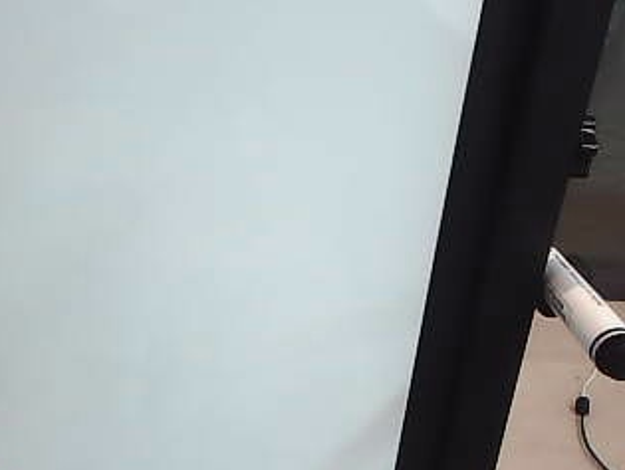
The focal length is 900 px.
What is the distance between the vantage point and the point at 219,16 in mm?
285

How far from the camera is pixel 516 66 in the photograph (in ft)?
0.951

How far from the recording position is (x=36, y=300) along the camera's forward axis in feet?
1.050

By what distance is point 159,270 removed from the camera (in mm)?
319

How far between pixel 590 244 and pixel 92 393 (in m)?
2.019

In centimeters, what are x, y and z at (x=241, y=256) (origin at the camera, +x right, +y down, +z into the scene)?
(-2.5, 0.8, 31.9)

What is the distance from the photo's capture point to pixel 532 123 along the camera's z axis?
0.957 ft

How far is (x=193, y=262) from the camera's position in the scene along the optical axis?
1.046 feet

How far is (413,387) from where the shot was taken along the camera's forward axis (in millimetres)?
346

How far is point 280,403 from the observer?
34.6 centimetres

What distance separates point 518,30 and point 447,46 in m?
0.022

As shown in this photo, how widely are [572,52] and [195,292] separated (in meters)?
0.150

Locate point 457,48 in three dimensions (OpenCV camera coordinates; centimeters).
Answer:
(4.6, -6.0, 29.5)

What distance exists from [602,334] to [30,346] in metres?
0.199

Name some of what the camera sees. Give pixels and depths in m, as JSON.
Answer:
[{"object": "black upright post", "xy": [578, 106], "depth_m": 0.290}]
